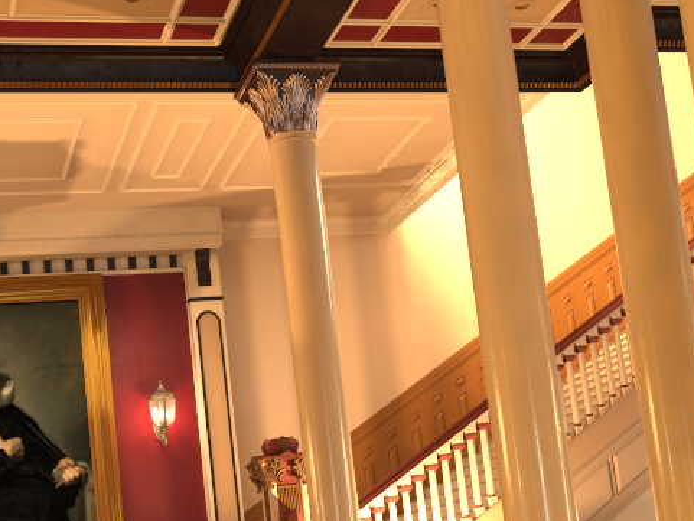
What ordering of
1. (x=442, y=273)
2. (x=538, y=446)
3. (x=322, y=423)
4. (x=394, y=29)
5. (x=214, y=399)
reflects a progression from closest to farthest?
1. (x=538, y=446)
2. (x=322, y=423)
3. (x=394, y=29)
4. (x=214, y=399)
5. (x=442, y=273)

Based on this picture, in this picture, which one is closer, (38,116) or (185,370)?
(38,116)

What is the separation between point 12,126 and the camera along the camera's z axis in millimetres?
11026

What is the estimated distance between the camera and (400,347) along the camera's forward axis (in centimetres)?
1482

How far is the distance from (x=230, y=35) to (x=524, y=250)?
4211 millimetres

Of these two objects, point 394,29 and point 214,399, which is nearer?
point 394,29

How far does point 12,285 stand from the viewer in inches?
525

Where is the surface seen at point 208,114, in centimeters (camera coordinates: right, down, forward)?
(-125, -128, 1136)

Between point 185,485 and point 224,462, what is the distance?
0.48 meters

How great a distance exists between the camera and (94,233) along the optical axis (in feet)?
44.0

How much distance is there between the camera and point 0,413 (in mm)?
12957

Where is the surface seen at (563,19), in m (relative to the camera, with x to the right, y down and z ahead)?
(1.67, -1.86, 10.13)

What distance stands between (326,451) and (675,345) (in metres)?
3.29

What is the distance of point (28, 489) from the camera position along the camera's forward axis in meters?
12.8

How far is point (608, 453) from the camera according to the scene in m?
11.0

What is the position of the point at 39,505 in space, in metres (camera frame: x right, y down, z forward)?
(-3.16, 2.55, 12.82)

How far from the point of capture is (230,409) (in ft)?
44.7

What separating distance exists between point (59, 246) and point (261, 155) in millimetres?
2456

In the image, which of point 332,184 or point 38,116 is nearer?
point 38,116

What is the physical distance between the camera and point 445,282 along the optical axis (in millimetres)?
15232

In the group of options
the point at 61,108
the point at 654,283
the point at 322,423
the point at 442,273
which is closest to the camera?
the point at 654,283

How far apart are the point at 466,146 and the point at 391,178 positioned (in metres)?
7.57

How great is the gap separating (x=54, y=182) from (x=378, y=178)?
3.46 m
